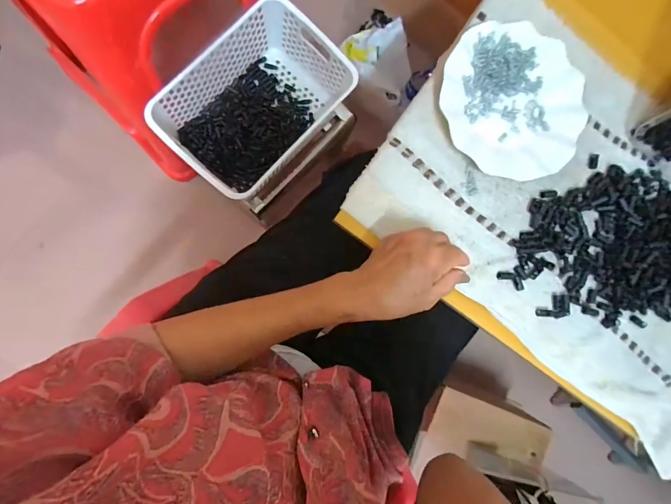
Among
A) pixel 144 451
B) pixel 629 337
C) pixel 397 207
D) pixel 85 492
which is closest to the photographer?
pixel 85 492

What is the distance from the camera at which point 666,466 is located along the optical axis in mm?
439

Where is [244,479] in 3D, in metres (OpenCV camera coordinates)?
(-0.058, 0.146, 0.215)

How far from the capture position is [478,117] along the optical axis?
40.4 centimetres

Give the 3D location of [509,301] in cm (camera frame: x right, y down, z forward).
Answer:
(21.2, 6.0, 40.8)

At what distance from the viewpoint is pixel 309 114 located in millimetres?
665

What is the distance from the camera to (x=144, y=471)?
182mm

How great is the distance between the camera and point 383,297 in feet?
0.995

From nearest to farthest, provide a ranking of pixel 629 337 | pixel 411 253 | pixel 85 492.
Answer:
1. pixel 85 492
2. pixel 411 253
3. pixel 629 337

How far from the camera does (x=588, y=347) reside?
426 mm

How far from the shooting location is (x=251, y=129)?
633 mm

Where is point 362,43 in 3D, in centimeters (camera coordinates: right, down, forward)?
(6.9, -52.5, 84.6)

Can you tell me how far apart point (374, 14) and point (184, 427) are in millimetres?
1045

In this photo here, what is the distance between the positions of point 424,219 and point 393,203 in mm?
42

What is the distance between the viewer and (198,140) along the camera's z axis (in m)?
0.624

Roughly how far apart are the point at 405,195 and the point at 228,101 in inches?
16.65

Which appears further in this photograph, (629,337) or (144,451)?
(629,337)

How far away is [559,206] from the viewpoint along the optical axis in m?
0.419

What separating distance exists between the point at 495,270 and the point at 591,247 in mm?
133

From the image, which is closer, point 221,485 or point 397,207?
point 221,485

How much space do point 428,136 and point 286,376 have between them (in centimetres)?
31.5

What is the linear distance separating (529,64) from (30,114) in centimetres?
105.7

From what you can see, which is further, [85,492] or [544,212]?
[544,212]
